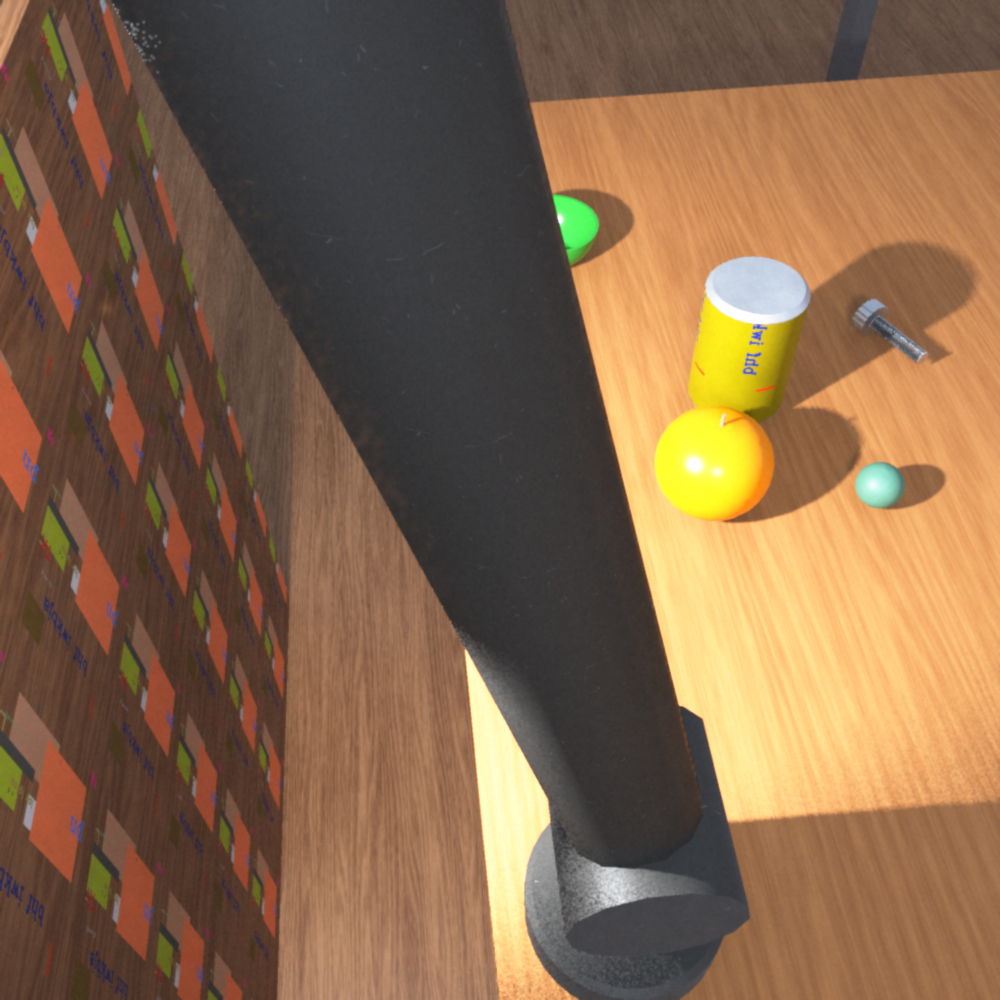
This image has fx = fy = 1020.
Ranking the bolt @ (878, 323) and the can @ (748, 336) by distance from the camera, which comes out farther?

the bolt

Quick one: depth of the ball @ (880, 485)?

715 mm

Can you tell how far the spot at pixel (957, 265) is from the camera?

917 mm

